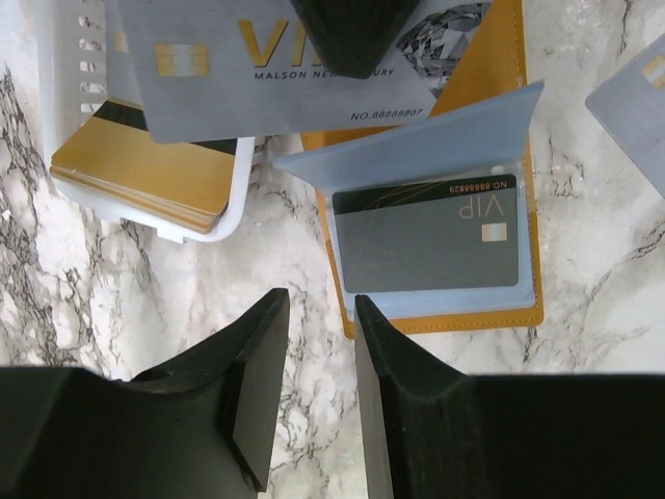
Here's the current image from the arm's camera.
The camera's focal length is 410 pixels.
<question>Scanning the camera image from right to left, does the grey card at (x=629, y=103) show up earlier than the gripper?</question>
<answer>yes</answer>
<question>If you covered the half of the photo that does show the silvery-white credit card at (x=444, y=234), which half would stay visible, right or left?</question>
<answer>left</answer>
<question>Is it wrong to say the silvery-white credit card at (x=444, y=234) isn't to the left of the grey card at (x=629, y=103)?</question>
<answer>yes</answer>
